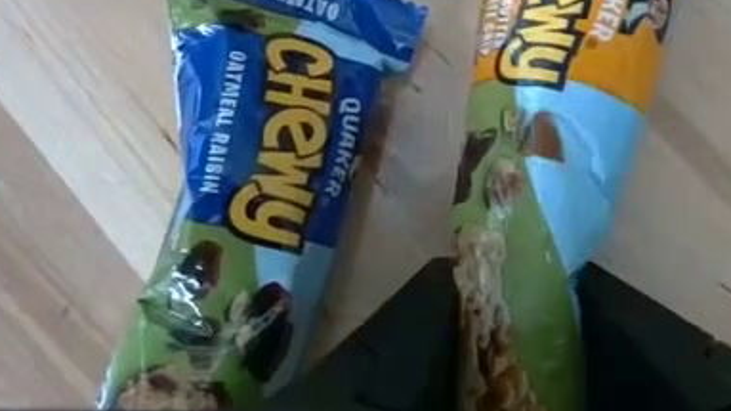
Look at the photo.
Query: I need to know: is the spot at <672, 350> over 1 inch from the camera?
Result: Yes
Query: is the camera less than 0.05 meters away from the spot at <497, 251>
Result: No
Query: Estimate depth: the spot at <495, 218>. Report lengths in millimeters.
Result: 85 millimeters
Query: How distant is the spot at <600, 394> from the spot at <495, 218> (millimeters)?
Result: 29 millimeters
